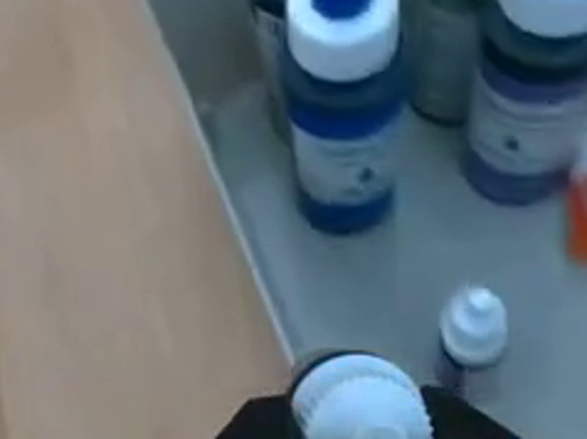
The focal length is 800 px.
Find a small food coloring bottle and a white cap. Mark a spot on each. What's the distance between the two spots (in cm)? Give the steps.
Small food coloring bottle: pixel (346, 70), depth ≈ 20.0 cm
White cap: pixel (361, 415), depth ≈ 8.7 cm
Gap across the image ≈ 6.8 cm
Depth gap = 20.0 − 8.7 = 11.3 cm
Straight-line distance = √(gap across the image² + depth gap²) = √(6.8² + 11.3²) = 13.2 cm
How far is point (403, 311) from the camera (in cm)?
26.5
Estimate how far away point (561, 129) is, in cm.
23.5
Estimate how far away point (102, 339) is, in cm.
27.5
